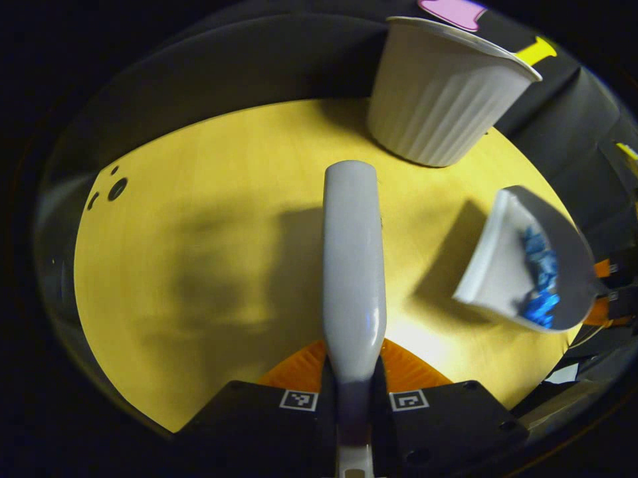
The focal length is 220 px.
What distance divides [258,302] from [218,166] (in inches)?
6.90

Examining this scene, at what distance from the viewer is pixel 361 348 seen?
8.9 centimetres

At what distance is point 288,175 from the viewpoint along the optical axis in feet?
0.70

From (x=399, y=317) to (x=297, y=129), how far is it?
0.905ft

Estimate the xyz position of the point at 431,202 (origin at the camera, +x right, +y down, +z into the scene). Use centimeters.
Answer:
(12.5, -4.7, 21.1)

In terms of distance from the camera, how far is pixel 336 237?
110mm

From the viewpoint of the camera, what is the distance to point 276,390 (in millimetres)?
68

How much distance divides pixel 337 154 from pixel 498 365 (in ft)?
1.13

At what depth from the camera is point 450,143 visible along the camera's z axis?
7.44 inches

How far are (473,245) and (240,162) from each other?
28.5cm

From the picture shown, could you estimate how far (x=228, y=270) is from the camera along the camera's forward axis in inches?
6.65

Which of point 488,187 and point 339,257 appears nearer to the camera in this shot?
point 339,257

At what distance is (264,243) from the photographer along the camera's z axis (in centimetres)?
18.1

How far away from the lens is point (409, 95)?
0.504ft

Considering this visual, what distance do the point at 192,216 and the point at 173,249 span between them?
4.2cm

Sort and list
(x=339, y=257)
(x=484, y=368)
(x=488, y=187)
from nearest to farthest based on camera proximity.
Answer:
(x=339, y=257)
(x=484, y=368)
(x=488, y=187)

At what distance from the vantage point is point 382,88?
0.581 ft

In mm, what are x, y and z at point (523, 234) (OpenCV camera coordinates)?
(245, -8, 169)

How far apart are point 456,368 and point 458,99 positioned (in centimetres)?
29.6

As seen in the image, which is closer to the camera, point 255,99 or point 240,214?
point 240,214

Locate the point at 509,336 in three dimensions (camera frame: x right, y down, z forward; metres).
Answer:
(0.215, 0.133, 0.145)

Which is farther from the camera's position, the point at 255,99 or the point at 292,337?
the point at 255,99

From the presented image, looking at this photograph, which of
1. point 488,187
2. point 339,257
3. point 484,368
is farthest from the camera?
point 488,187
